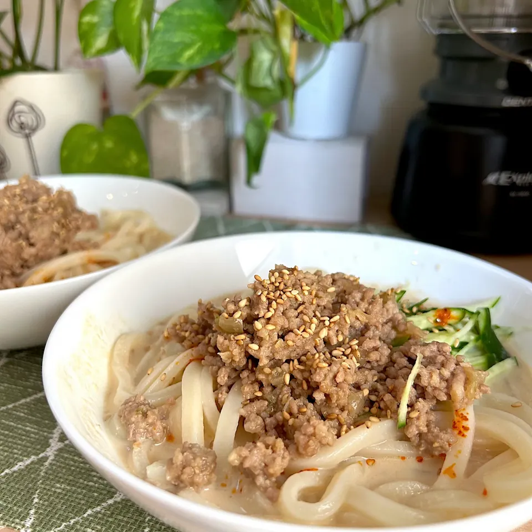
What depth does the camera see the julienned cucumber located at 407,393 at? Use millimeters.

Close to 297 millimeters.

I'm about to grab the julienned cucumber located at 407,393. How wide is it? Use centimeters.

Around 0.3 centimeters, I'd say.

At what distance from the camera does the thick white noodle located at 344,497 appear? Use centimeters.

Estimated at 28.0 centimeters.

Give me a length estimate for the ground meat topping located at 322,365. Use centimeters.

Probably 12.6 centimeters.

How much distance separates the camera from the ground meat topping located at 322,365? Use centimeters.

I'd say 29.2 centimeters.

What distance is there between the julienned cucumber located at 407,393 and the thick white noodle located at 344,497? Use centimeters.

roughly 4.6 centimeters

